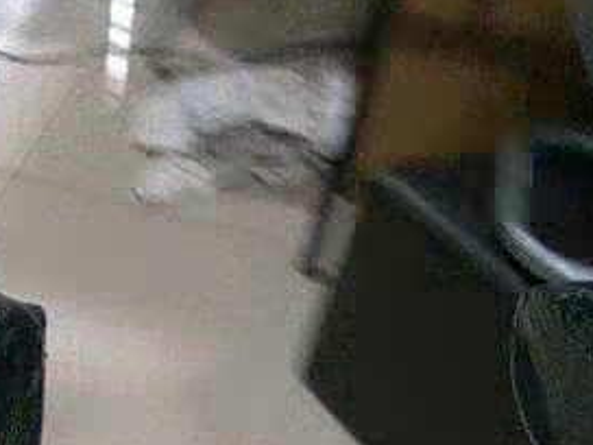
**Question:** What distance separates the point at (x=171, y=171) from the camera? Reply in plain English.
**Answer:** The estimated depth of the point at (x=171, y=171) from the camera is 118.0 centimeters.

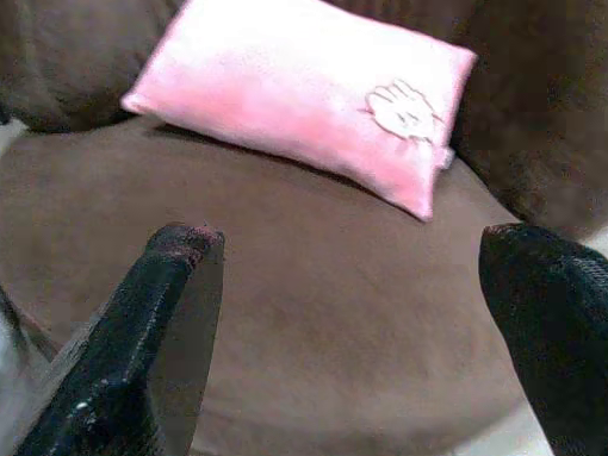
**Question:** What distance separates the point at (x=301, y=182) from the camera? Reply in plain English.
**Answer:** The estimated depth of the point at (x=301, y=182) from the camera is 56.5 centimeters.

